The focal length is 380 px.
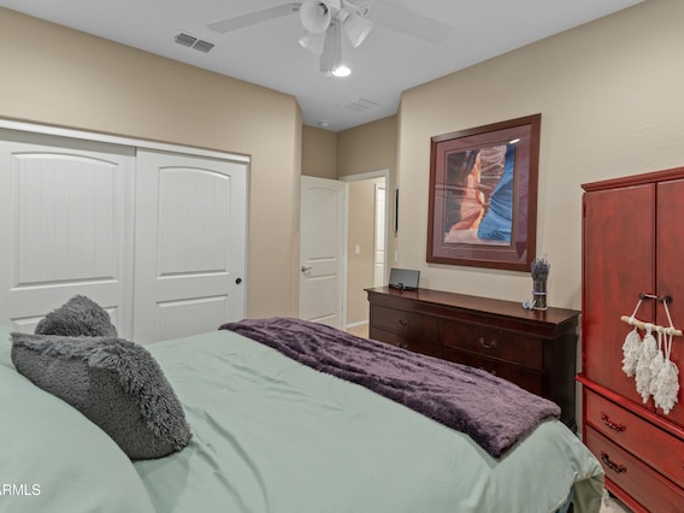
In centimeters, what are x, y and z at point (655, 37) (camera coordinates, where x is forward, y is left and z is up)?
(219, -180, 126)

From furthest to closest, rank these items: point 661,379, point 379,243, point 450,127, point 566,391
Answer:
point 379,243 > point 450,127 > point 566,391 > point 661,379

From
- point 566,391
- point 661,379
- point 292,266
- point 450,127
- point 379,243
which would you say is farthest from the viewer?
point 379,243

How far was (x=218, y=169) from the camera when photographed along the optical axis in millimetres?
3356

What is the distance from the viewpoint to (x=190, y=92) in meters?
3.13

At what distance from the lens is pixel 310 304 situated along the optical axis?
455 centimetres

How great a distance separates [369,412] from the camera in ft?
4.27

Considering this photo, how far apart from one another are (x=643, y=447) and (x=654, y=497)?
0.20 meters

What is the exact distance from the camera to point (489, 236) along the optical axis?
297cm

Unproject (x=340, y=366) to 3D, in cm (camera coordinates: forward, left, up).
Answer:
(169, 1, -49)

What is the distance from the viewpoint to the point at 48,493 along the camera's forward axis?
0.60m

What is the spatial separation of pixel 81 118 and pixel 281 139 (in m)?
1.63

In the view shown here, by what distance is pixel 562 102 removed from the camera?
260 centimetres

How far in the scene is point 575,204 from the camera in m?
2.53

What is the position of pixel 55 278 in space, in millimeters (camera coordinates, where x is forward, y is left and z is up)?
(2624, 1979, -155)

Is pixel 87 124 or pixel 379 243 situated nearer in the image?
pixel 87 124

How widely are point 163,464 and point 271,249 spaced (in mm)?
2772

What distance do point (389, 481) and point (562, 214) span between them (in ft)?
7.51

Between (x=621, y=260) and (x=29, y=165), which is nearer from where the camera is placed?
(x=621, y=260)

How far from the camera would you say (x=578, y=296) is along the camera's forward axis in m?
2.51

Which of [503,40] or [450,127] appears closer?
[503,40]

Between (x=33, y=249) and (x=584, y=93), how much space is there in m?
3.78

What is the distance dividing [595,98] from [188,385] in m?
2.86
